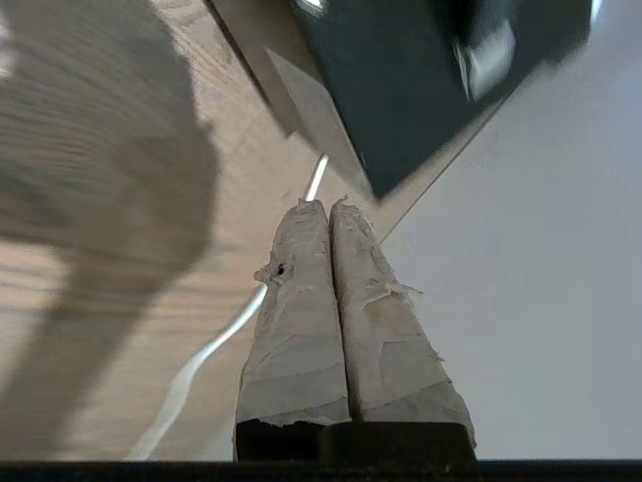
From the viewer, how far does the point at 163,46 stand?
28.4 centimetres

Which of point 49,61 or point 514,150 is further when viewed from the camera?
point 514,150

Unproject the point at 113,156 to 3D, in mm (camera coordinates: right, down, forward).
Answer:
(-154, -63, 307)

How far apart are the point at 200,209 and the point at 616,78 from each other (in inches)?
18.19

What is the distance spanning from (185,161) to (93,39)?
11.2 cm

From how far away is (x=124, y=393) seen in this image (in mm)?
465

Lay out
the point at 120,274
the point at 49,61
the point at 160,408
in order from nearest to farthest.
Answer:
the point at 49,61, the point at 120,274, the point at 160,408

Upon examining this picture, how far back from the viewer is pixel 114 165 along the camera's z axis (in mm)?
311

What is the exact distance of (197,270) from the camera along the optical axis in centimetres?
42.3

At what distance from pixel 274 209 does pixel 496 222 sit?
26.4cm

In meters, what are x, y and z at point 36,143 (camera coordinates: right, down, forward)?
(-0.189, -0.065, 0.271)

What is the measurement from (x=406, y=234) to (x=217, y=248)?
0.874 ft

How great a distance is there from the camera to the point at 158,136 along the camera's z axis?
31.9 centimetres

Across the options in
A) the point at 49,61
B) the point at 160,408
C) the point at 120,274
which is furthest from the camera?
the point at 160,408

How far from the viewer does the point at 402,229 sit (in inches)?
22.94

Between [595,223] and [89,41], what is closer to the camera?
[89,41]

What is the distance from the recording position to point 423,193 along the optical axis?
57.8 centimetres

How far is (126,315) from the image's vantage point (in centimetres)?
40.3

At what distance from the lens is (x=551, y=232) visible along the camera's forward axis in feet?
1.579

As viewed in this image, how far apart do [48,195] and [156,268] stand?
120 millimetres

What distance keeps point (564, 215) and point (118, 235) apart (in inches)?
17.74

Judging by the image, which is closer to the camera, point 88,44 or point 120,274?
point 88,44

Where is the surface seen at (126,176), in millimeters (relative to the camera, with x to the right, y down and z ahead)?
(-151, -50, 322)
